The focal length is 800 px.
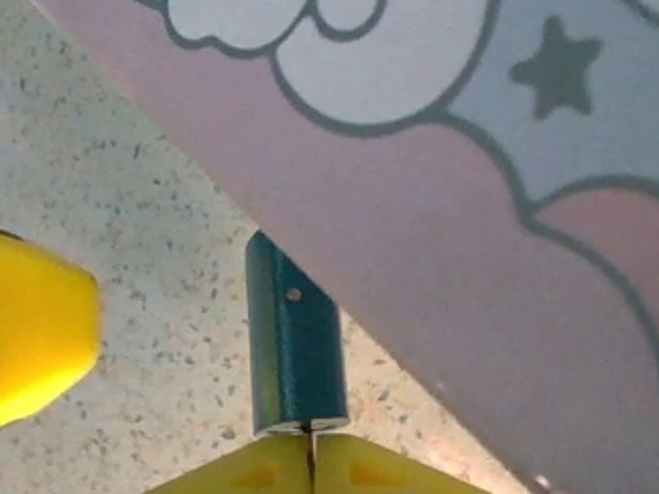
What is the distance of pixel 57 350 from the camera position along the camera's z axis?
0.127 m

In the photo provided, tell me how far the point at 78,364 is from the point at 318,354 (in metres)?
0.054

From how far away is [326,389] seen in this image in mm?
91

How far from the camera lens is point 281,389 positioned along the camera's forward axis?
9.1 cm

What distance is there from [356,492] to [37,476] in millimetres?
193

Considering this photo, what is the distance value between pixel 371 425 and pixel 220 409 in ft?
0.146

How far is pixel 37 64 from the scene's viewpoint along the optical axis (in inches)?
9.75

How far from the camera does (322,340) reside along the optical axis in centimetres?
9.3

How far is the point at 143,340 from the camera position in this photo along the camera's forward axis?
205mm

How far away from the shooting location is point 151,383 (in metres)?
0.202

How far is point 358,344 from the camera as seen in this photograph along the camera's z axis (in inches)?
6.13

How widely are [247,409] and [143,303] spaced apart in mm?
46

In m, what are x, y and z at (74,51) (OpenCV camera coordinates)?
(-0.076, -0.058, 0.231)

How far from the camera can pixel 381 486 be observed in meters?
0.079

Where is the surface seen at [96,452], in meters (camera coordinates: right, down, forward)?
(-0.064, 0.056, 0.220)

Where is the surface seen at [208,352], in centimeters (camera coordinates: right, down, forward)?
(-2.8, 2.4, 18.7)
